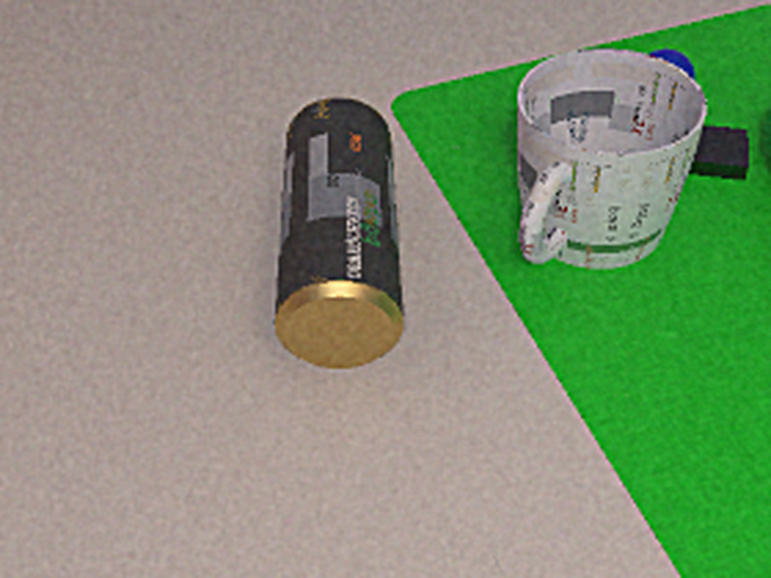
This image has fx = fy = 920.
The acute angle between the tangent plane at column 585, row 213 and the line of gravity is 5°.
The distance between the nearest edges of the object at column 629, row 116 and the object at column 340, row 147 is 5 cm.
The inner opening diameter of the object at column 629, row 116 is 8 cm.
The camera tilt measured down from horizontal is 46°.
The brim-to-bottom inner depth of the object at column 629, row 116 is 7 cm.
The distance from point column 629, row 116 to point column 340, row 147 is 14 cm.
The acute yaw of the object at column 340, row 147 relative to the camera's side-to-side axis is 88°.
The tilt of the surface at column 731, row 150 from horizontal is 1°.
